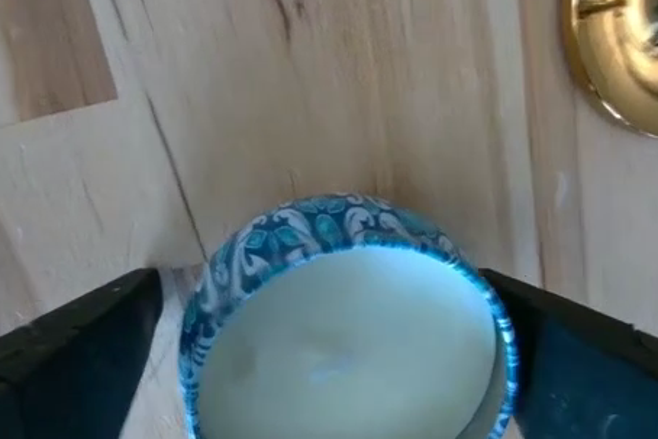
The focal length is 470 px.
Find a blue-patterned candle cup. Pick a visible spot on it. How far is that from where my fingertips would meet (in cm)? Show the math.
Where the fingertips would meet: pixel (316, 299), depth ≈ 11.0 cm
Blue-patterned candle cup: pixel (345, 342), depth ≈ 8.6 cm
Ahead = object depth - fingertip depth = 8.6 - 11.0 = -2.4 cm
Right of the fingertips ≈ 0.3 cm
Down from the fingertips ≈ 0.4 cm
Distance = sqrt(ahead^2 + right^2 + down^2) = sqrt((-2.4)^2 + 0.3^2 + 0.4^2) = 2.5 cm
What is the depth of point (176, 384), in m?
0.113
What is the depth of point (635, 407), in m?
0.063
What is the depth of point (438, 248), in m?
0.077
